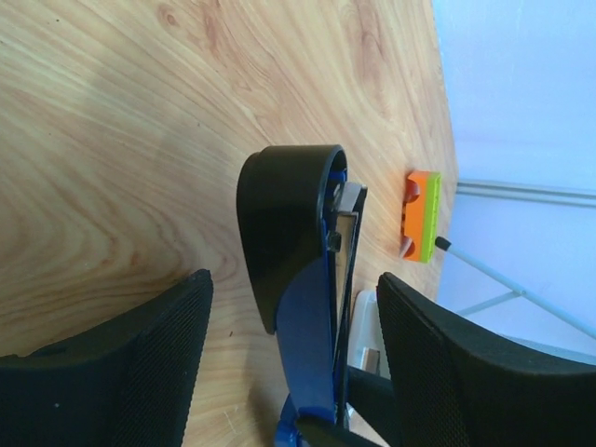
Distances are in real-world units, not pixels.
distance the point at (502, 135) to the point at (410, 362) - 68.2 cm
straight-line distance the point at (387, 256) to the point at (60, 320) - 34.5 cm
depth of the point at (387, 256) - 41.2 cm
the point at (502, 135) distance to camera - 68.0 cm
